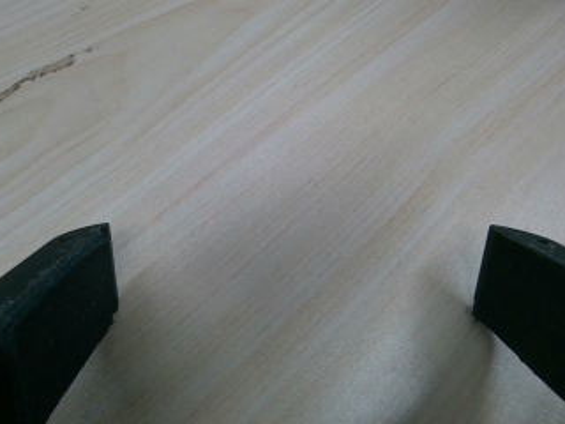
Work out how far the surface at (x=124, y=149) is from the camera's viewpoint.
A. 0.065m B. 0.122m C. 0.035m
B.
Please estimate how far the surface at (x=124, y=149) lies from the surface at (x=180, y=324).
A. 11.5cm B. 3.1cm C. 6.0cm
C.
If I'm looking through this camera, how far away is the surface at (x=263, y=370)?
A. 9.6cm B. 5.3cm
A.
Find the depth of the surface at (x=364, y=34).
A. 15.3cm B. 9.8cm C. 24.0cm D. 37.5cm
A.
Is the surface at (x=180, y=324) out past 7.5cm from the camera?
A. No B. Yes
B.
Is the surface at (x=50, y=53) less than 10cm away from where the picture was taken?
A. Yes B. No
B.
